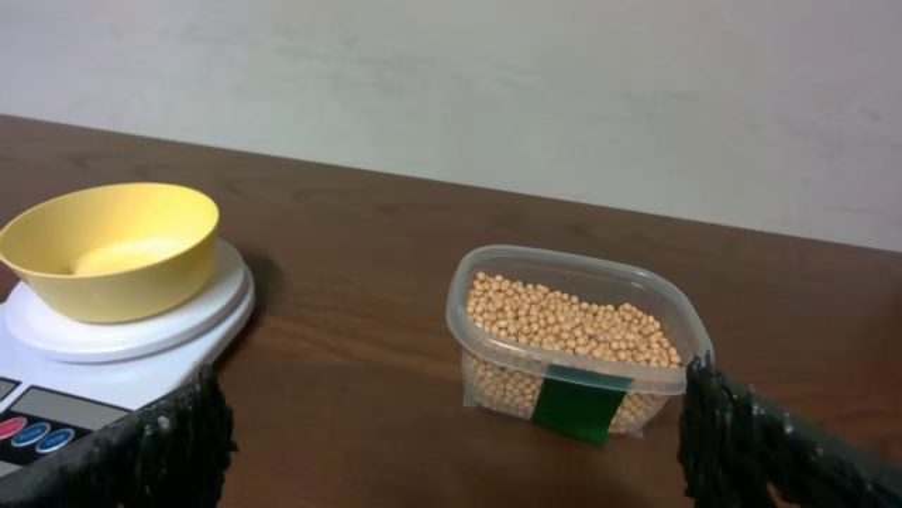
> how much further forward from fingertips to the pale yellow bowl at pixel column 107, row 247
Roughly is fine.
Around 21 cm to go.
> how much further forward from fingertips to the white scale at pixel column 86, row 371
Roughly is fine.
Around 13 cm to go.
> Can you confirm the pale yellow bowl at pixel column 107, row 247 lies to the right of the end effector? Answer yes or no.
no
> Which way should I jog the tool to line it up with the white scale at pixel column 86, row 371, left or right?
Looks like left.
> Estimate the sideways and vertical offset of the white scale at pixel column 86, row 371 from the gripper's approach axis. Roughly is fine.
The in-plane displacement from the gripper axis to the white scale at pixel column 86, row 371 amounts to 21 cm left and 10 cm down.
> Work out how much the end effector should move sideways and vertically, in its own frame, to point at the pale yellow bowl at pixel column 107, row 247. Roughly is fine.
The gripper should go 24 cm left and 6 cm down.
